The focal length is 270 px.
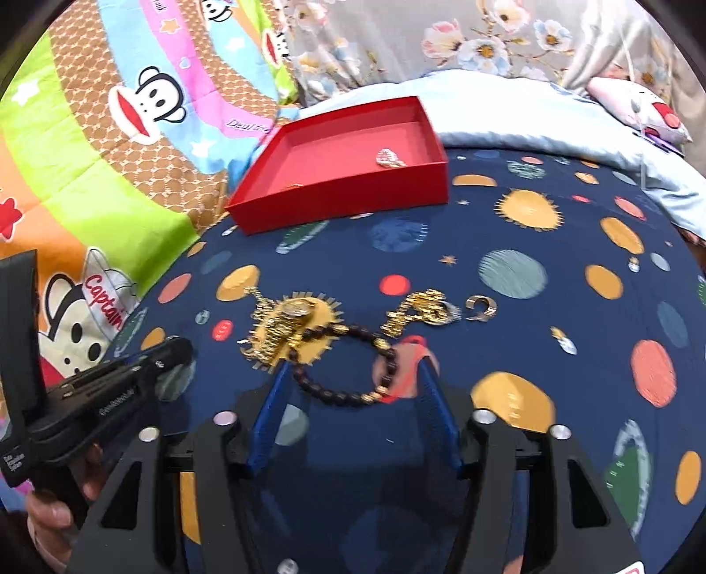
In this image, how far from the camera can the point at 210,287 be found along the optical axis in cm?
25.1

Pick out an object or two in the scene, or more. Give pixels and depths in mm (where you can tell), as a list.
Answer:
- dark bead bracelet (341, 396)
- pale blue sheet (530, 115): 393 mm

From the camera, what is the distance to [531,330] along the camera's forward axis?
139 mm

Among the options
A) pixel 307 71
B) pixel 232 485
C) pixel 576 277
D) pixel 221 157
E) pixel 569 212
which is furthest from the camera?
pixel 307 71

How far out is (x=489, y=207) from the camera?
233 millimetres

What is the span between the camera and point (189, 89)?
412 millimetres

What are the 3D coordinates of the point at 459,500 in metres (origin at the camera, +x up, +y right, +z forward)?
(-0.092, 0.047, 0.091)

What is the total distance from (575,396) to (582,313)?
6.1 cm

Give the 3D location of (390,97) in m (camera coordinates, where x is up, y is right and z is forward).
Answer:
(0.668, 0.120, 0.729)

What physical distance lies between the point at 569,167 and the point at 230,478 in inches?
18.74

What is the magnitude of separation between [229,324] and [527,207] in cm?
29.4

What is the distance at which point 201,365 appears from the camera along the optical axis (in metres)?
0.18

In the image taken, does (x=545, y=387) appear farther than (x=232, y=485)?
Yes

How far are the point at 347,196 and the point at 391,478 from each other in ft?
0.78

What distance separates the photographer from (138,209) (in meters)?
0.30

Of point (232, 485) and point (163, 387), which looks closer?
point (232, 485)

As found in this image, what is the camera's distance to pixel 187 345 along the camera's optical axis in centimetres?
17.9

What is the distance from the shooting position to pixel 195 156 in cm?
43.3
